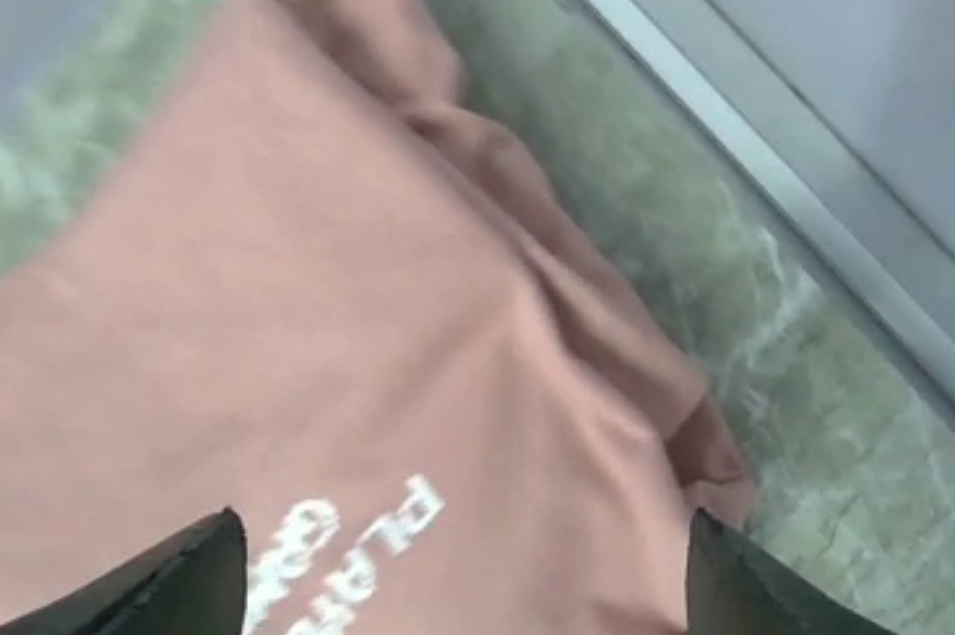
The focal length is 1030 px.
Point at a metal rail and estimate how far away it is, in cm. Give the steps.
Location: (867, 243)
Edge pixels: (844, 288), (918, 219)
Span in the image = sqrt((918 - 844)^2 + (288 - 219)^2) = 101 px
Physical span: about 2.7 cm
Depth = focal length * physical span / span in the image = 1030 * 2.7 / 101 = 27.5 cm
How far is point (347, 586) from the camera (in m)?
0.27
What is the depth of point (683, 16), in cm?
29.4
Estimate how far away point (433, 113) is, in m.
0.27
